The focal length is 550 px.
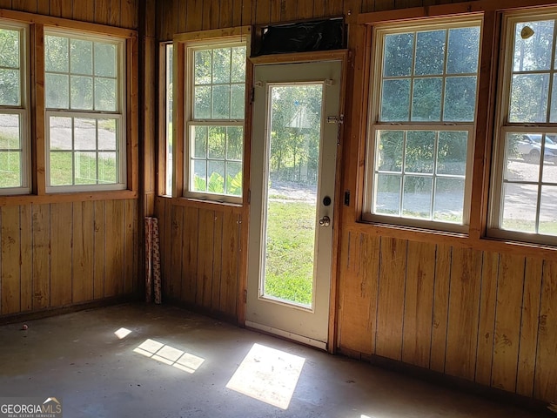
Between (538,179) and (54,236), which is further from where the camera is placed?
(54,236)

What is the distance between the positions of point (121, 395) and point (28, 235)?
1.86 meters

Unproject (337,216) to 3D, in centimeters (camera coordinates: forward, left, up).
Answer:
(386, -41, -5)

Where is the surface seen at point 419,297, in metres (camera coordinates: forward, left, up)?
(3.56, -0.90, -0.57)

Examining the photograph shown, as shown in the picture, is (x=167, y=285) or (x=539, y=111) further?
(x=167, y=285)

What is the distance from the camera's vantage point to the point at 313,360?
3.83m

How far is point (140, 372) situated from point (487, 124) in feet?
8.59

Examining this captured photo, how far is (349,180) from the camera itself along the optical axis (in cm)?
379

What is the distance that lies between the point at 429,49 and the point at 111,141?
2.84 m

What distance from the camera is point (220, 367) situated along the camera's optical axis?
11.9 feet

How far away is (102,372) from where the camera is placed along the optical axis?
3504 mm

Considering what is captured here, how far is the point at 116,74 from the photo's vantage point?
16.0 feet

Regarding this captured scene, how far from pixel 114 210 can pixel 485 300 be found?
10.5ft

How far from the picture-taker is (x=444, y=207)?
11.4 feet

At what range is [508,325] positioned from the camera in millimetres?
3242

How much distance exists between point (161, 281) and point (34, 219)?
4.10ft

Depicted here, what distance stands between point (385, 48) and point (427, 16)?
14.9 inches

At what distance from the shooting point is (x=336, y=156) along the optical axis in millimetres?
3842

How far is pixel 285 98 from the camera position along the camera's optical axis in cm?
411

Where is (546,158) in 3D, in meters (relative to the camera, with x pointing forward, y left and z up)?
(3.11, -1.51, 0.29)
